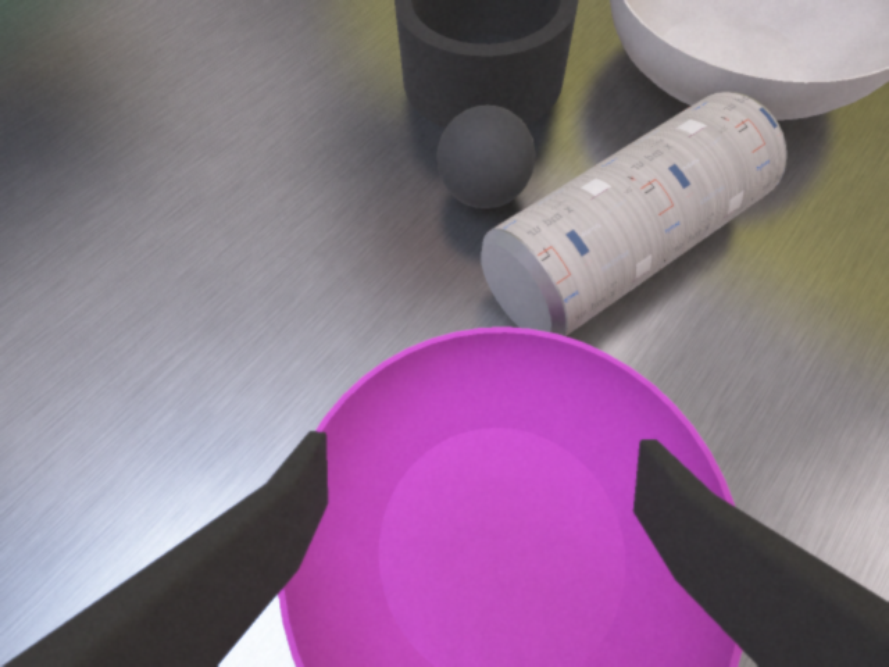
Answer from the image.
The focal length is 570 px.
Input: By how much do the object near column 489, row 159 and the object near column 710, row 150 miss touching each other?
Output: approximately 1.7 centimeters
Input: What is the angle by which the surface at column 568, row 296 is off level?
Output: approximately 52 deg
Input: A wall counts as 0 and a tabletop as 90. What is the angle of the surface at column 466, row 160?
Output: approximately 38 deg
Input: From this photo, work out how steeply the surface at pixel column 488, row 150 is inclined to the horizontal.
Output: approximately 37 deg
